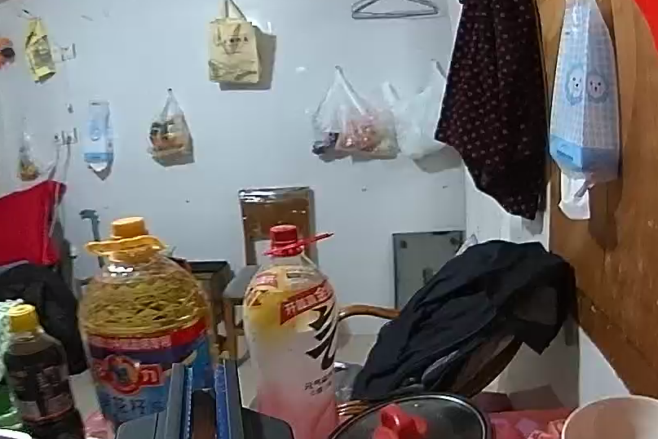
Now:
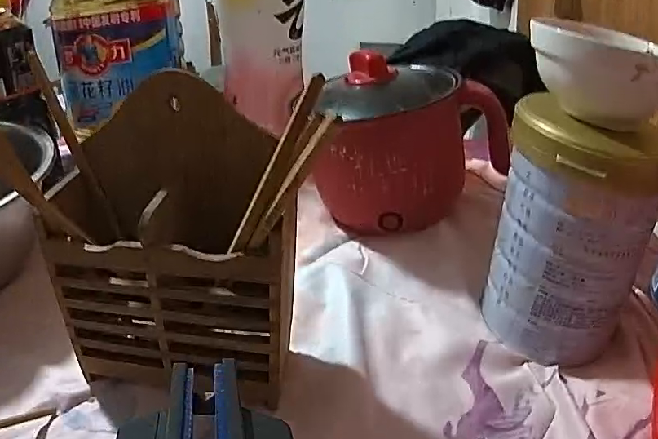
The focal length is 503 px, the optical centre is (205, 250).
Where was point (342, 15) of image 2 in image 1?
[373, 208]
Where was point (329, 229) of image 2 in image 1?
out of view
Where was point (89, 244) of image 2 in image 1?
out of view
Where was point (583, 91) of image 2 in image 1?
out of view
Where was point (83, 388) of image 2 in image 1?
out of view
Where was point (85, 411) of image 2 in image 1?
out of view
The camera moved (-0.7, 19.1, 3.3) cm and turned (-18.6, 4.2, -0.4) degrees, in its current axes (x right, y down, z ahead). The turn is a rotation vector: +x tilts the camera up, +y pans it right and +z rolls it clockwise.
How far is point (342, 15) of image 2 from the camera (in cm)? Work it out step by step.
In image 1: (373, 208)
Lens distortion: too large to triangulate
Depth by eye ≈ 225.4 cm
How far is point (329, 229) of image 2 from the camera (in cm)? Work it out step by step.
In image 1: out of view, so can't triangulate
Depth by eye ≈ 48.9 cm
